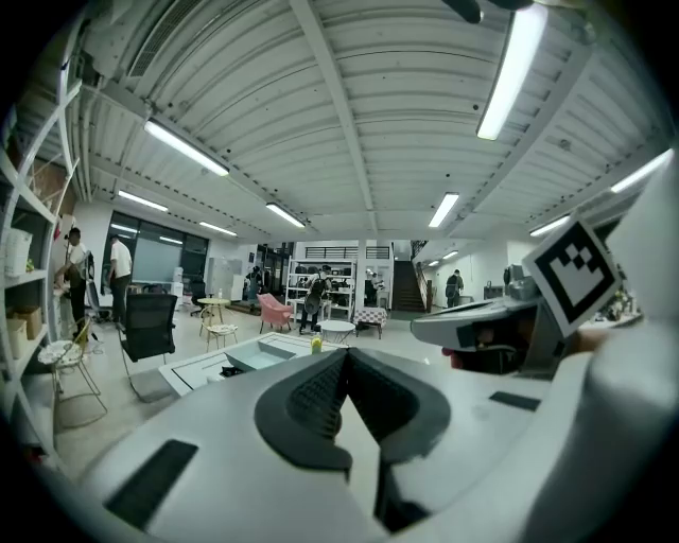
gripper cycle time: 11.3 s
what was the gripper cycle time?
The gripper cycle time was 11.3 s.
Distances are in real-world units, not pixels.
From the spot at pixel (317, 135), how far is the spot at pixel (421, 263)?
4.80 meters
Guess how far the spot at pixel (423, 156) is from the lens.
1.72 meters
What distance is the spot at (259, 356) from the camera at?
0.52 meters
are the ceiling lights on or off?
The long ceiling lights are on.
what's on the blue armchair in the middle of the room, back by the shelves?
That armchair is pink, not blue.
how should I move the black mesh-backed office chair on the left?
Hold it firmly by the frame and move it slowly, keeping clear of the people and the small chairs nearby.
